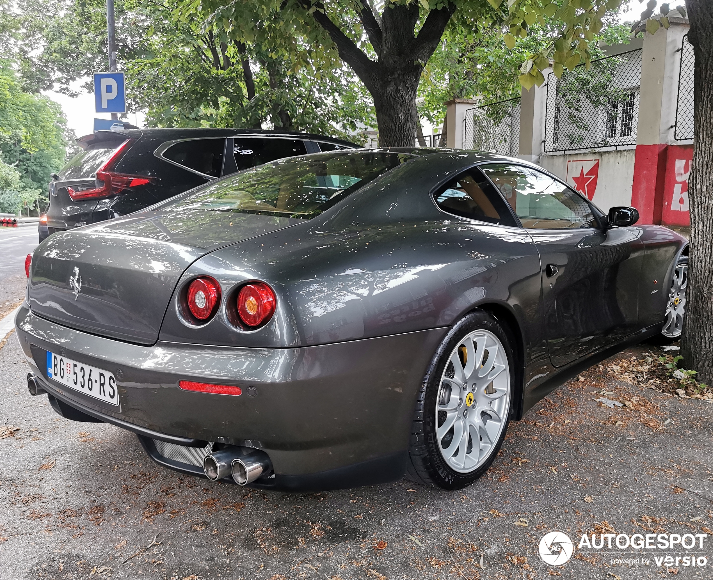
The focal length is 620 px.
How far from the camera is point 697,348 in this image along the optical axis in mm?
3998

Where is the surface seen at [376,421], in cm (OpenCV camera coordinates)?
(7, 45, 215)

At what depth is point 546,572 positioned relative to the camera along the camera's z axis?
2.04 metres

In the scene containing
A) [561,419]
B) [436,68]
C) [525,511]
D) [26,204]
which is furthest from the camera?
[26,204]

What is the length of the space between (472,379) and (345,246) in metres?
0.83

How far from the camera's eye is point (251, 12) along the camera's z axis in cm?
740

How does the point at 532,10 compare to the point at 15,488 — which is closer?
the point at 15,488

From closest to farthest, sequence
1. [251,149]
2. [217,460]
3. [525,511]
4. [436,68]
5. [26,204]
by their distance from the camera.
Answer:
[217,460], [525,511], [251,149], [436,68], [26,204]

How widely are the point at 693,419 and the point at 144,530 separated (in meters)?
2.86

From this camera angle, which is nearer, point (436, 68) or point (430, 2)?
point (430, 2)

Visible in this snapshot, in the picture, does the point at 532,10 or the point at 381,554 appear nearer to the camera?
the point at 381,554

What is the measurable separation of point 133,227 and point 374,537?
1.50 meters

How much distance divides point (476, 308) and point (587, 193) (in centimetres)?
877

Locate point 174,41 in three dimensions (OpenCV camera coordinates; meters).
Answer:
(-3.90, -5.33, 13.40)

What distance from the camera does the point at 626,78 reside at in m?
12.8

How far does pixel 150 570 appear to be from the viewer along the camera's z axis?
2049mm

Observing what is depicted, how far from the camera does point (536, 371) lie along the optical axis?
293cm

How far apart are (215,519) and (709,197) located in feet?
11.4

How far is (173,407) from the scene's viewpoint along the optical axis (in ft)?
6.69

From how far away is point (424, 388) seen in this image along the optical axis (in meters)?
2.26

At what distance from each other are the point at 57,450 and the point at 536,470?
2230 mm

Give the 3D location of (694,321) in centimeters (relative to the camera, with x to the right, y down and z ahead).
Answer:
(218, 20, 402)

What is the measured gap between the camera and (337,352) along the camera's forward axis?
6.52ft
